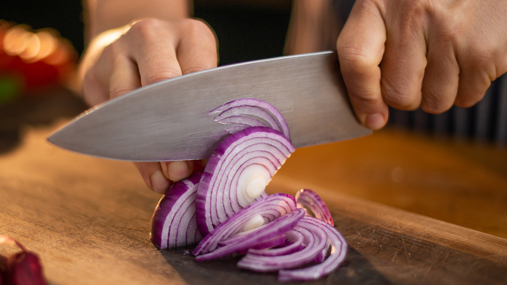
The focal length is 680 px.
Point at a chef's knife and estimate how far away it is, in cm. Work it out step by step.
Pixel: (207, 90)
Endpoints: (51, 137), (344, 90)
Apparent size = √((344 − 51)² + (137 − 90)²) = 297 px
Physical size ≈ 18.2 cm
Distance from the camera = focal length × physical size / apparent size = 680 × 18.2 / 297 = 41.7 cm
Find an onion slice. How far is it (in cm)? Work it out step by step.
Pixel: (257, 236)
Endpoints: (197, 261), (303, 214)
Apparent size = √((303 − 197)² + (261 − 214)²) = 116 px
Physical size ≈ 6.6 cm
Distance from the camera = focal length × physical size / apparent size = 680 × 6.6 / 116 = 38.7 cm
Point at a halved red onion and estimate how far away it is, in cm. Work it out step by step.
Pixel: (238, 174)
Endpoints: (197, 224), (276, 131)
Apparent size = √((276 − 197)² + (224 − 131)²) = 122 px
Physical size ≈ 7.3 cm
Distance from the camera = focal length × physical size / apparent size = 680 × 7.3 / 122 = 40.7 cm
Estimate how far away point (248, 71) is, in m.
0.42
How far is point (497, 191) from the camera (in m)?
0.52
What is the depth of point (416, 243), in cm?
41.5
